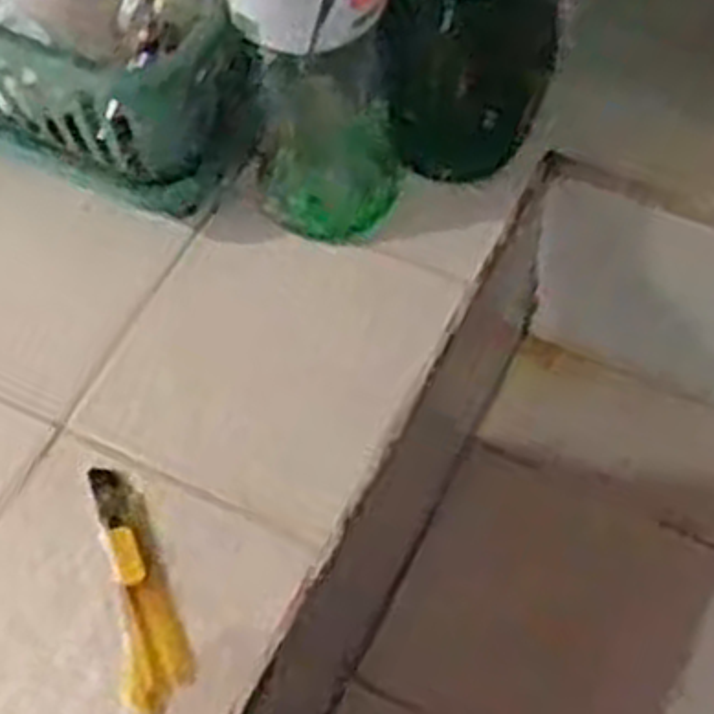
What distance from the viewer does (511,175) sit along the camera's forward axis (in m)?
0.989

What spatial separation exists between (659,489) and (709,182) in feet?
0.764

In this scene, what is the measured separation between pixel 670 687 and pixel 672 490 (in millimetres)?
146

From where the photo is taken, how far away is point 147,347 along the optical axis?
0.878 m

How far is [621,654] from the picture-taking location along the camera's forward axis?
3.314ft

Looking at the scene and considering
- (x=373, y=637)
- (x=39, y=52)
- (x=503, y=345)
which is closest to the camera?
(x=39, y=52)

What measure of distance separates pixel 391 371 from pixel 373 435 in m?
0.043

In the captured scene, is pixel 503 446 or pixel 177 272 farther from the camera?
pixel 503 446

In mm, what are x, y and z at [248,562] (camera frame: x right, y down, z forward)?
(-62, 117, 828)

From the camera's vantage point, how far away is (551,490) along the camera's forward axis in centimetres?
106.7

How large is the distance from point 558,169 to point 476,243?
103 millimetres

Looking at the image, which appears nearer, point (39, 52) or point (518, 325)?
point (39, 52)

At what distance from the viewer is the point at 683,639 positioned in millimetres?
1015

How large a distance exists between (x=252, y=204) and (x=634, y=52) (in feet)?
0.854

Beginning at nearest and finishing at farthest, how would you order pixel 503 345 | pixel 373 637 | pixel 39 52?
1. pixel 39 52
2. pixel 373 637
3. pixel 503 345

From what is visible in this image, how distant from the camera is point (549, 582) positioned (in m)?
1.033

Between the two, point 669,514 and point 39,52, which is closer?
point 39,52

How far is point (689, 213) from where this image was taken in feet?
3.143

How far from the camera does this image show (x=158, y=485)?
845mm

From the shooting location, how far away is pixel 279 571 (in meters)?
0.827

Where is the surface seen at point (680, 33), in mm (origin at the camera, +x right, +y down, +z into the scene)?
(202, -202, 903)

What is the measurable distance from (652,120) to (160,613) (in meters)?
0.451

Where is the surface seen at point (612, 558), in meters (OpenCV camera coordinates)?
(0.182, 0.144, 1.042)
